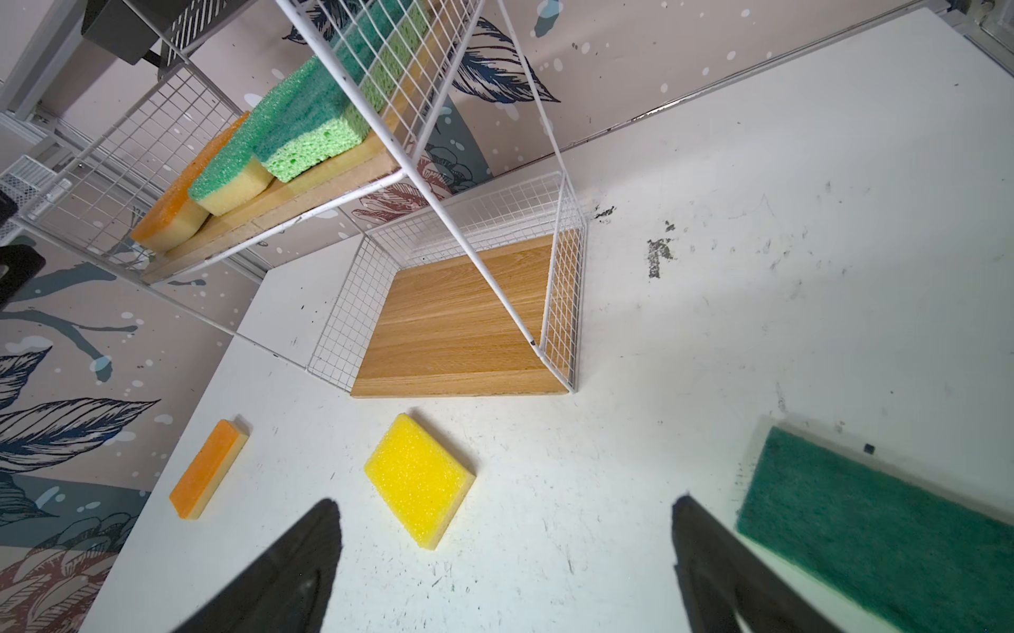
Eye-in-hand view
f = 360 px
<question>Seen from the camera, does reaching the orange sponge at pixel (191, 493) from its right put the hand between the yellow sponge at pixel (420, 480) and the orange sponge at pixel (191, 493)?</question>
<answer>Yes.</answer>
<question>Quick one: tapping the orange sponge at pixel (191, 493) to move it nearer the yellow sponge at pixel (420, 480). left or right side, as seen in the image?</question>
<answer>Left.</answer>
